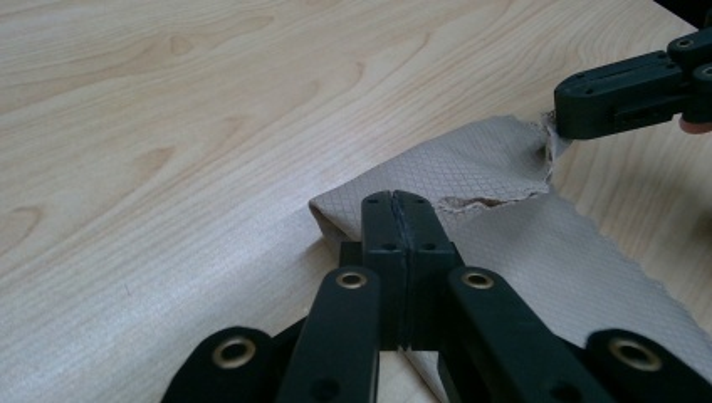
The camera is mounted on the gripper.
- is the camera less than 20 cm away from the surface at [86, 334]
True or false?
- true
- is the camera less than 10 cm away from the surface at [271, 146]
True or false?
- false
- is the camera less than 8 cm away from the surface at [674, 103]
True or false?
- false
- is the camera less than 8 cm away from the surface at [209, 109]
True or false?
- false
